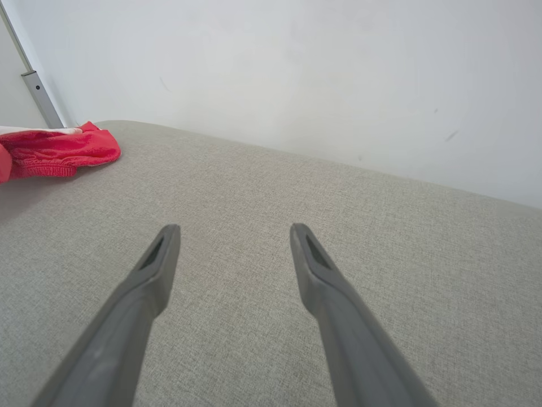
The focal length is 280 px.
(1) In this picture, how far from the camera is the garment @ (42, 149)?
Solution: 30.7 cm.
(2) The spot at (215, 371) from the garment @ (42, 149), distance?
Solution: 33.0 cm.
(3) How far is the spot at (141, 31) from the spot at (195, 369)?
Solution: 63.2 cm.
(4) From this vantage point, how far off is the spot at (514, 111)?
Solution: 37.0 cm.
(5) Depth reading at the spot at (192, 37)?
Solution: 49.9 cm.
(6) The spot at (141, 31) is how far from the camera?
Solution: 54.0 cm.
